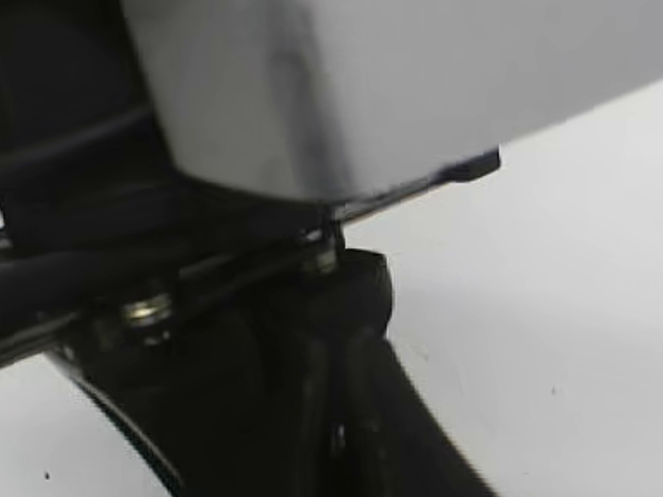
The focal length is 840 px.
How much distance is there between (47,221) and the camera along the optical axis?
0.436 ft

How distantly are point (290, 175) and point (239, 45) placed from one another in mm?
14

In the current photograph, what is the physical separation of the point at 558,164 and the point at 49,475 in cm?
26.2

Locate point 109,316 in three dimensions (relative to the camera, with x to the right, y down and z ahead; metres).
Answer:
(-0.037, 0.011, 0.144)

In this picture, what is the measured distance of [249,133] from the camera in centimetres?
9.0

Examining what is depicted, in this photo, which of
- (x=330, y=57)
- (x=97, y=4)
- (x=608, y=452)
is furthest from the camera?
(x=608, y=452)

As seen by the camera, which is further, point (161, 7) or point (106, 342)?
point (106, 342)

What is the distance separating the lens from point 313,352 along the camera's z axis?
11.3 centimetres

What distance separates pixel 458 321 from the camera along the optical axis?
366 millimetres

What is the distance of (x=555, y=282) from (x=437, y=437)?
1.005 feet

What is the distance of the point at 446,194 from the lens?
0.386 m

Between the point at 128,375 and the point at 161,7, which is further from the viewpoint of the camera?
the point at 128,375

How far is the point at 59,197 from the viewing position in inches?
5.19

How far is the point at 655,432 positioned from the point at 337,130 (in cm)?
33.1

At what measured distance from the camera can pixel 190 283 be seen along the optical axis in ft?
0.472

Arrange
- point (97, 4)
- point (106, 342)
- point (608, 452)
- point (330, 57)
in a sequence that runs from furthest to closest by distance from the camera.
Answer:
point (608, 452), point (106, 342), point (97, 4), point (330, 57)

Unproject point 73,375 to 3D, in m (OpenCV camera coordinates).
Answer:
(-0.047, 0.023, 0.158)

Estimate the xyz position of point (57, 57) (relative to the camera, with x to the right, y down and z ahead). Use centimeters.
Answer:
(-4.1, -2.9, 12.7)

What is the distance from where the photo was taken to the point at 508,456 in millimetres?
350

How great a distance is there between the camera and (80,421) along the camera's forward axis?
0.313 m

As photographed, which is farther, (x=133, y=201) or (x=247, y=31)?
(x=133, y=201)

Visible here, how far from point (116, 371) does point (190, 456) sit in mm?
20

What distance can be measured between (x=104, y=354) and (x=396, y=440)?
0.074 metres
